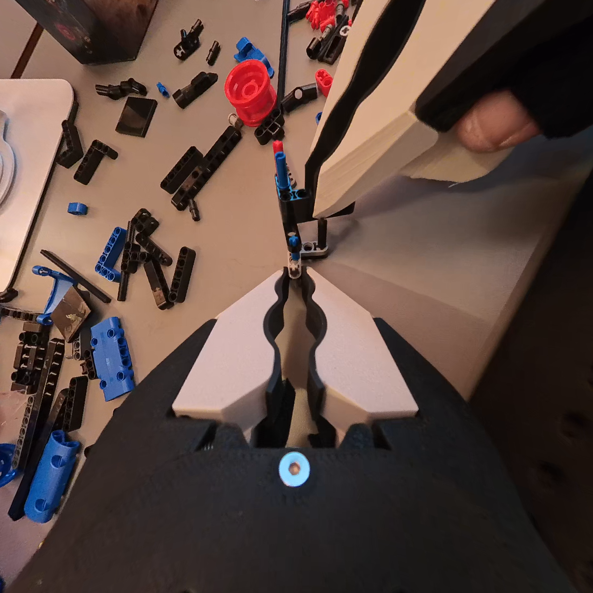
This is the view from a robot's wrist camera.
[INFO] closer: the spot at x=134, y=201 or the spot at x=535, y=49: The spot at x=535, y=49.
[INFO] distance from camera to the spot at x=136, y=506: 2 inches.
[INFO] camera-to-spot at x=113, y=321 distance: 7 inches.
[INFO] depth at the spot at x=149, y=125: 8 inches.
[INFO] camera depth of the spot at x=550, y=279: 4 inches.
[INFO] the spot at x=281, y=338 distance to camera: 6 inches.
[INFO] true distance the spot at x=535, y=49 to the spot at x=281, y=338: 6 inches.
